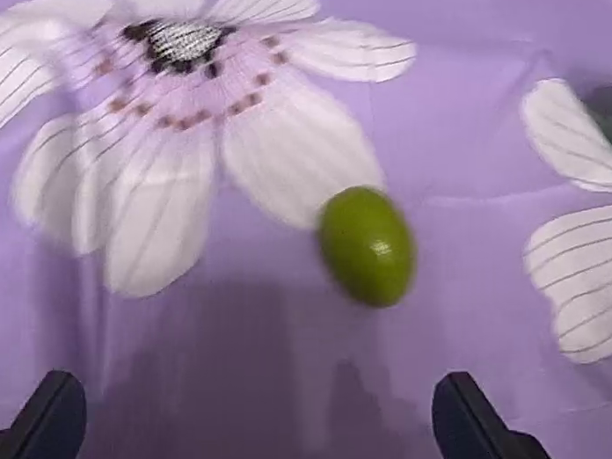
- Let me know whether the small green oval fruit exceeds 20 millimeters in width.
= Yep.
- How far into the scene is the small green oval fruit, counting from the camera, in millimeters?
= 189
